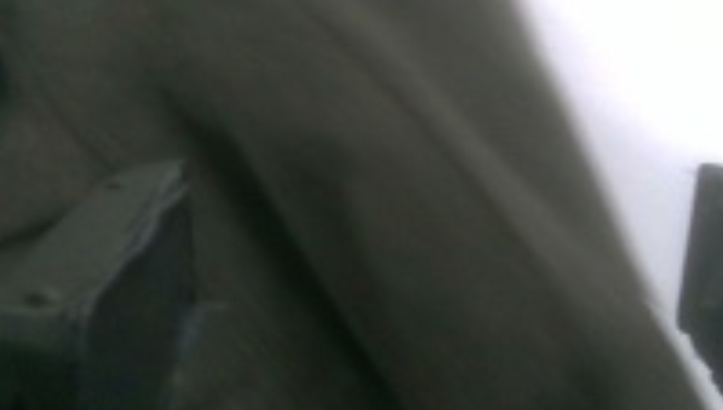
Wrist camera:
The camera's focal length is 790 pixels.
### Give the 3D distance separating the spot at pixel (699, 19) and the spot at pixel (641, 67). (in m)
Approximately 0.029m.

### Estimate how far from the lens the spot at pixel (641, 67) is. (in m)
Maybe 0.251m.

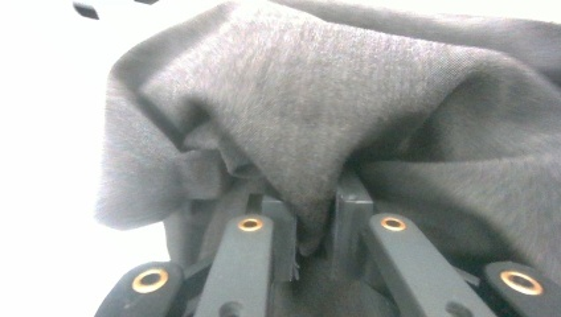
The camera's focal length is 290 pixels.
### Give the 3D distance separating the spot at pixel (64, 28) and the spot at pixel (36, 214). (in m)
Approximately 0.296m.

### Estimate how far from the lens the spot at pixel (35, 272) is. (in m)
Maybe 0.227m.

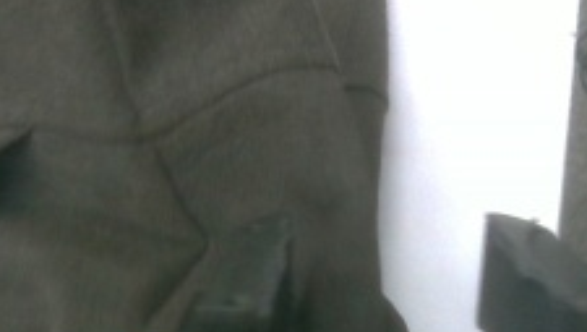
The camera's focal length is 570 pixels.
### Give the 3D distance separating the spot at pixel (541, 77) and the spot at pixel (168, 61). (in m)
Approximately 0.140m.

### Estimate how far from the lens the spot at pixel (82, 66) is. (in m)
Maybe 0.214m.

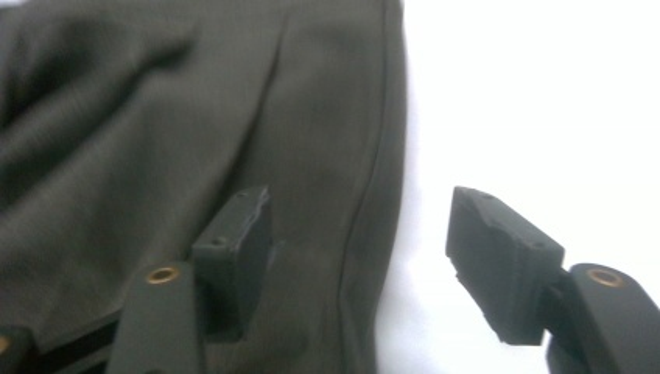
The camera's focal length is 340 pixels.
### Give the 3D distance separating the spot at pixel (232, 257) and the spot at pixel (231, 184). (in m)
Approximately 0.129m.

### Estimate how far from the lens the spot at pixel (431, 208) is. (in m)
Maybe 0.176m.

